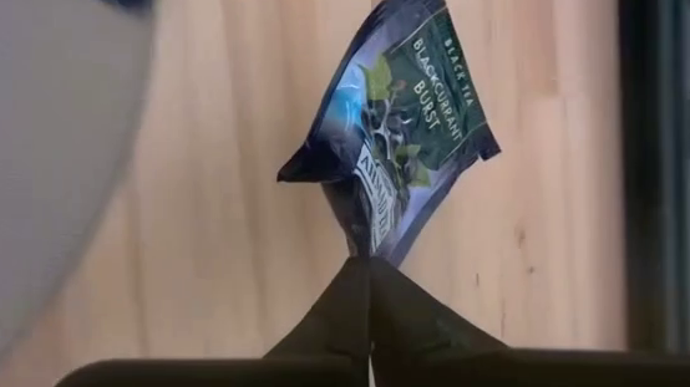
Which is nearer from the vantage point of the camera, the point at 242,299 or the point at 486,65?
the point at 242,299

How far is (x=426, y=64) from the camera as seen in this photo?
0.124 m

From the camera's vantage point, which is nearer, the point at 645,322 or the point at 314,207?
the point at 314,207

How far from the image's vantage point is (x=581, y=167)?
0.645ft

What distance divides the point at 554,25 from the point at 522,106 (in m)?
0.042

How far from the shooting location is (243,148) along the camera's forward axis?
0.142 m

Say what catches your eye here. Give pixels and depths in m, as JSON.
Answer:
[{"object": "dark sachet", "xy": [400, 111], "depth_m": 0.119}]

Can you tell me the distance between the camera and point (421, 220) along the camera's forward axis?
132 millimetres

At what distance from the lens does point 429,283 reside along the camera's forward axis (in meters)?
0.168

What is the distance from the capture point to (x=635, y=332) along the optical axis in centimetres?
20.6

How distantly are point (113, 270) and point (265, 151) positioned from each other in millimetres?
64

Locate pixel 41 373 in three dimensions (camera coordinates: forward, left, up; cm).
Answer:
(12.0, 9.6, -5.7)

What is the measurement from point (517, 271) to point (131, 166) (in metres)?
0.164

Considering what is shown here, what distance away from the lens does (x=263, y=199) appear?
0.473 ft

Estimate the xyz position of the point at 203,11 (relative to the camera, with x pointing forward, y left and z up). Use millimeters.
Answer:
(137, 48, 62)

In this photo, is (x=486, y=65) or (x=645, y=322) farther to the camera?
(x=645, y=322)

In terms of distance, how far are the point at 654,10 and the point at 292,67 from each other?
174mm

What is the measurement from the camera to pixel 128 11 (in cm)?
12.9
